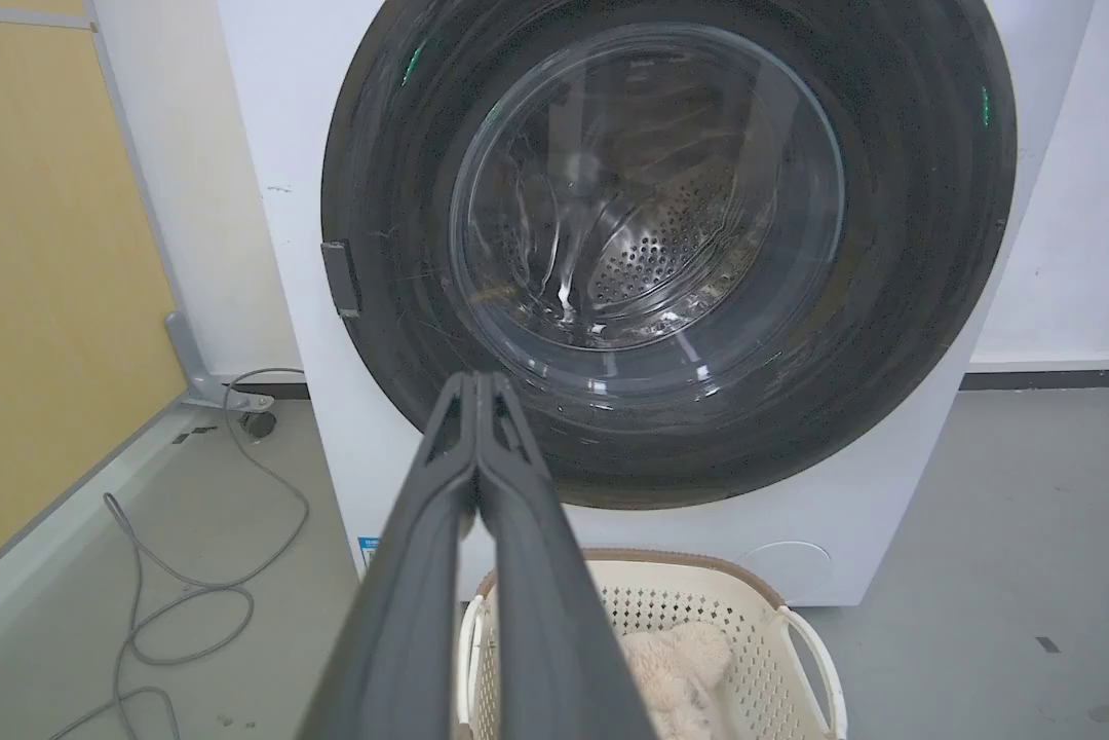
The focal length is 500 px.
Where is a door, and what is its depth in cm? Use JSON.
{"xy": [915, 309], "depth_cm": 36.7}
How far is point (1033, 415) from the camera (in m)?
0.898
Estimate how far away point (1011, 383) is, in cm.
96.2
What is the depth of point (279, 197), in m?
0.406
